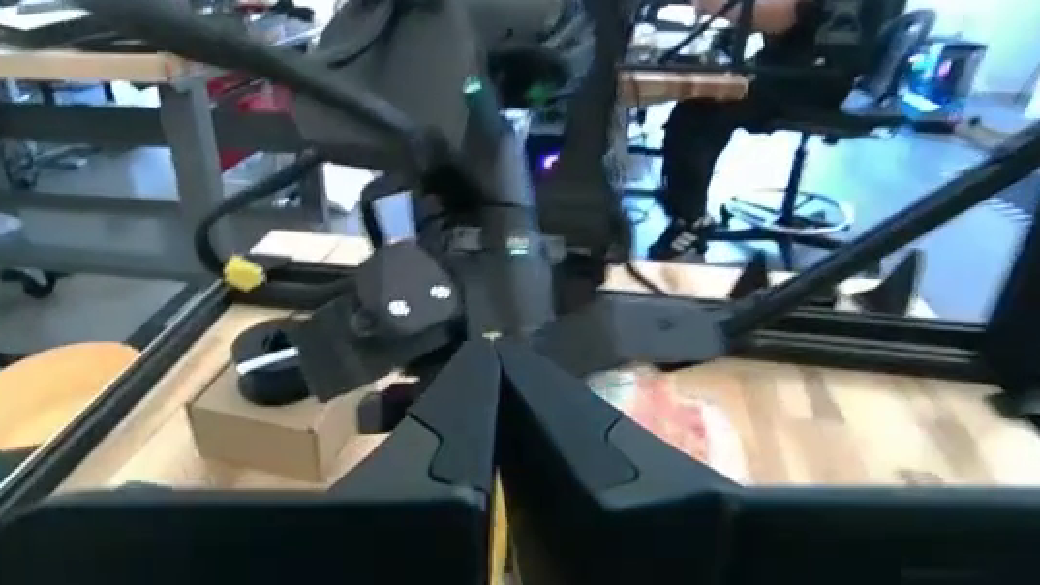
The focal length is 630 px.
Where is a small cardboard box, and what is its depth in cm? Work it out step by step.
Location: (283, 440)
Opposite edges: (188, 409), (352, 438)
Apparent span = √((352 - 188)² + (438 - 409)²) = 167 px
True span ≈ 12.3 cm
Depth = focal length · true span / apparent span = 630 · 12.3 / 167 = 46.4 cm
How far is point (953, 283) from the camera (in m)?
2.255
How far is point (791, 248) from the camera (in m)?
2.432
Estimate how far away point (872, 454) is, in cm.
47.0
